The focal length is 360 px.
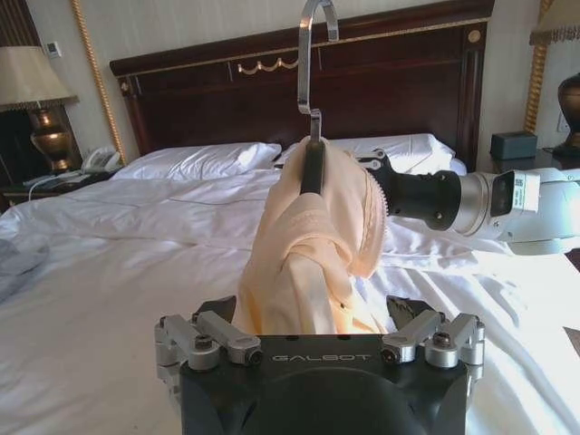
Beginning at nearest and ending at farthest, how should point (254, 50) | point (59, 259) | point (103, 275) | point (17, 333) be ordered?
point (17, 333) < point (103, 275) < point (59, 259) < point (254, 50)

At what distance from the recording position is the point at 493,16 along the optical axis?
4.646 feet

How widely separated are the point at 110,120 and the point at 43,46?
1.982ft

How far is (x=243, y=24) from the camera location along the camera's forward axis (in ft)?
5.802

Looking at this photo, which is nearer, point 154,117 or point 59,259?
point 59,259

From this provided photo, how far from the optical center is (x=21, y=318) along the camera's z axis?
0.752 metres

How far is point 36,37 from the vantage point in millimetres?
2217

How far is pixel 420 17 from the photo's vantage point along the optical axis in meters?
1.465

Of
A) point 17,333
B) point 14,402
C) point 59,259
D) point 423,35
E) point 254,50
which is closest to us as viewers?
point 14,402

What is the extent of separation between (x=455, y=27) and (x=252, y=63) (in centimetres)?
93.0

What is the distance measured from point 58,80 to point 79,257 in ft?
5.494

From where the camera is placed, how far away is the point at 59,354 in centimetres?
62.0

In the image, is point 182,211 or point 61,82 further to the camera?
point 61,82

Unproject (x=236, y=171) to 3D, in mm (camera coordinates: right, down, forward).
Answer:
(-257, -231, 1632)

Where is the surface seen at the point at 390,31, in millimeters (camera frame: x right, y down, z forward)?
(420, -820, 1522)

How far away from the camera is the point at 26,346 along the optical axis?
0.653m

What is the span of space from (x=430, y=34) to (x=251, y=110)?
0.912m

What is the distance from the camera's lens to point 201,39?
6.142ft

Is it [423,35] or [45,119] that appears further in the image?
[45,119]

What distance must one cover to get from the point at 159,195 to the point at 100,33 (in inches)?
54.63

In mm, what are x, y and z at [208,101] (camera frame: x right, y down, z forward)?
(-457, -665, 1951)

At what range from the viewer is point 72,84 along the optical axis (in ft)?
7.474

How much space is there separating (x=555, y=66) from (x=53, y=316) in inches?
74.44
